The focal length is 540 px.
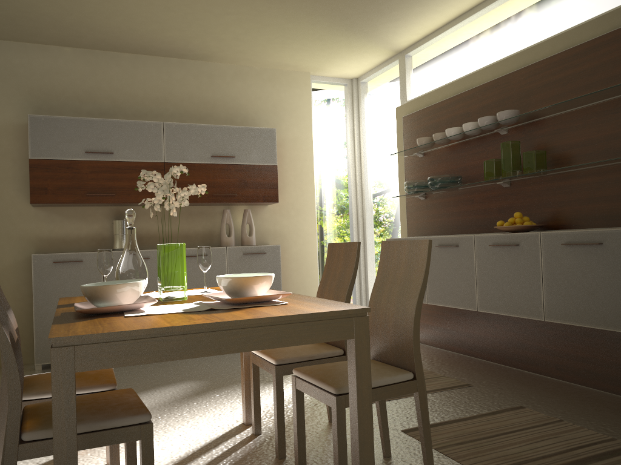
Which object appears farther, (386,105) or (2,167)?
(386,105)

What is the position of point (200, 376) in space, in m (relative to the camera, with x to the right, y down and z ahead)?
(-0.87, 1.14, 4.25)

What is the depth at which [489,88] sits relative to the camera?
14.0ft

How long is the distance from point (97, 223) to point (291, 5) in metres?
2.74

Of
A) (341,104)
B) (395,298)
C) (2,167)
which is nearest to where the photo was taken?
(395,298)

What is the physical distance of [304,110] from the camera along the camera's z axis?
615 cm

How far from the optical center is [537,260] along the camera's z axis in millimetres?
3451

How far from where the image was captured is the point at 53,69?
511cm

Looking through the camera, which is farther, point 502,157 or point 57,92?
point 57,92

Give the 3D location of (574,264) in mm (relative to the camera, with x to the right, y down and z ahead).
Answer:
(1570, 193, 3196)

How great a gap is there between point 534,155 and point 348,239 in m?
3.08

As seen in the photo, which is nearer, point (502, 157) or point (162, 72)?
point (502, 157)

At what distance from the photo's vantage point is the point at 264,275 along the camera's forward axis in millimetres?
2233

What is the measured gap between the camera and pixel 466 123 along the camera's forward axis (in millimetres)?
4222

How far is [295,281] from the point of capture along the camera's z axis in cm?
604

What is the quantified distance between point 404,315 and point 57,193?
371 centimetres

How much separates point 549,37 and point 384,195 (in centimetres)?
253

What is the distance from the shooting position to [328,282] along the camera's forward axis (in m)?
2.98

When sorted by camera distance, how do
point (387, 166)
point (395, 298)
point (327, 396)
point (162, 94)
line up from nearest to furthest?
point (327, 396) < point (395, 298) < point (162, 94) < point (387, 166)

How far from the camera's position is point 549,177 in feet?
12.4

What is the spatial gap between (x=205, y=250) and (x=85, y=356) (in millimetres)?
1200

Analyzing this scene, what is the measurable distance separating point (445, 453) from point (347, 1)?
138 inches

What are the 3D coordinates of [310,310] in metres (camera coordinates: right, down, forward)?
(0.00, 0.27, 1.84)
